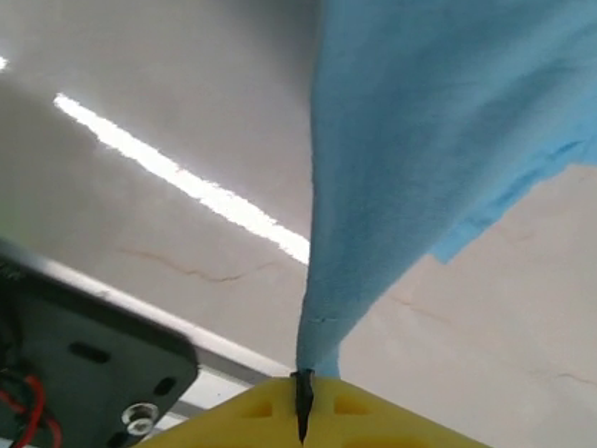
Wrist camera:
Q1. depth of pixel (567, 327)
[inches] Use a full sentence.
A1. In this image, the depth of pixel (567, 327) is roughly 11.2 in.

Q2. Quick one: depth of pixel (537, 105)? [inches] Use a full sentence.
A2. In this image, the depth of pixel (537, 105) is roughly 7.8 in.

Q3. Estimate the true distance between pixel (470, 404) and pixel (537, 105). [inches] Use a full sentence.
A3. The Euclidean distance from pixel (470, 404) to pixel (537, 105) measures 6.8 in.

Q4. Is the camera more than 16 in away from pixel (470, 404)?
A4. No.

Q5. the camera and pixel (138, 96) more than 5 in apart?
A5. Yes.

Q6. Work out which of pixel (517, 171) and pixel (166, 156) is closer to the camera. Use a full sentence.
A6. Comparing how far pixel (517, 171) and pixel (166, 156) are from the camera, the nearer is pixel (166, 156).

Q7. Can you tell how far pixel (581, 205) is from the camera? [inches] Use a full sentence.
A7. The range from the camera to pixel (581, 205) is 9.6 in.

